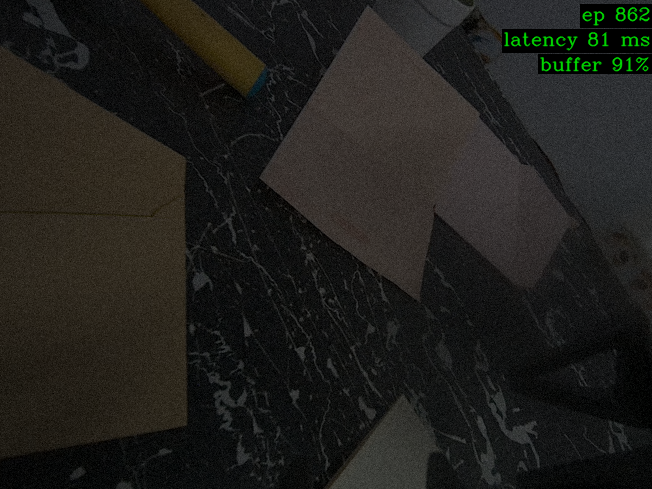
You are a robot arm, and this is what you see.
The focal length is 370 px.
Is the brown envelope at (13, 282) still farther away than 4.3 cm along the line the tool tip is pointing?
Yes.
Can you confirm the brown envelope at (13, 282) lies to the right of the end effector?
No.
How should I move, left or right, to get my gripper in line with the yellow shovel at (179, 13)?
Left.
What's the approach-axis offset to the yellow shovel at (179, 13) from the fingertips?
Around 20.0 cm.
